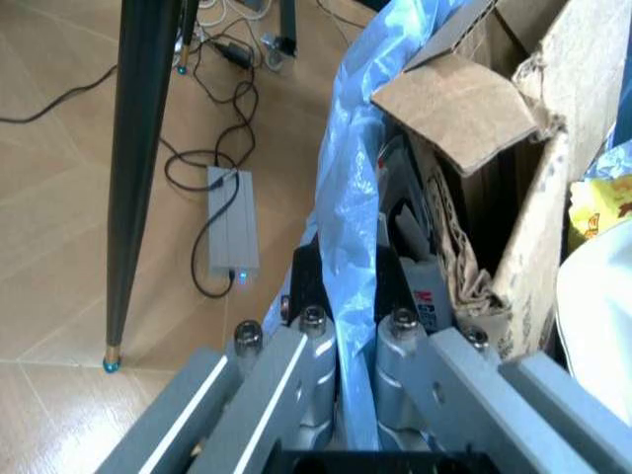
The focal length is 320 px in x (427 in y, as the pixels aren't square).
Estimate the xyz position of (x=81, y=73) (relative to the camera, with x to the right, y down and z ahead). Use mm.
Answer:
(-702, -381, 959)

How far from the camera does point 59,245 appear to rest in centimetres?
75.0

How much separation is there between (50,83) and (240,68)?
59.6cm

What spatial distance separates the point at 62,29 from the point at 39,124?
0.309m

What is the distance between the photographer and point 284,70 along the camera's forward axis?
1.346 m

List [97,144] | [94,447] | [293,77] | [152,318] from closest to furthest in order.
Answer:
[94,447] → [152,318] → [97,144] → [293,77]

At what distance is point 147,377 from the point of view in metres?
0.713

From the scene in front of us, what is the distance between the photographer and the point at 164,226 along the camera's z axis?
2.851 ft

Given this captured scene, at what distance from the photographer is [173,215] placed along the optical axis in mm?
890

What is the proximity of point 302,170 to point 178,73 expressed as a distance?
49.9cm

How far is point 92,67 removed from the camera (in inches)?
38.65

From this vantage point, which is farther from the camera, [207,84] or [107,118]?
[207,84]

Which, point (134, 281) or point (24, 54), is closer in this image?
point (134, 281)

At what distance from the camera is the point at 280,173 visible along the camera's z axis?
1.109 meters

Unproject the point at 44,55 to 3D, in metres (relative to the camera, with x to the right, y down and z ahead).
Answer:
(-0.788, -0.410, 0.933)

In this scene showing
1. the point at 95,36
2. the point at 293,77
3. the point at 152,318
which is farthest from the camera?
the point at 293,77

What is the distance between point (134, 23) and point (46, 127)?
0.790 meters

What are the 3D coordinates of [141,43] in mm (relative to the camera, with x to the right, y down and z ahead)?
(-162, -139, 298)

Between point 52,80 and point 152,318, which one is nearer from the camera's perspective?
point 152,318

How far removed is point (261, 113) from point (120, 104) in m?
0.892

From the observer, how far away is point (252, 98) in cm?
120.3

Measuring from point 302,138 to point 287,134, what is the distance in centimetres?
5.9

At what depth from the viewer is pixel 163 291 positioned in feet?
2.622
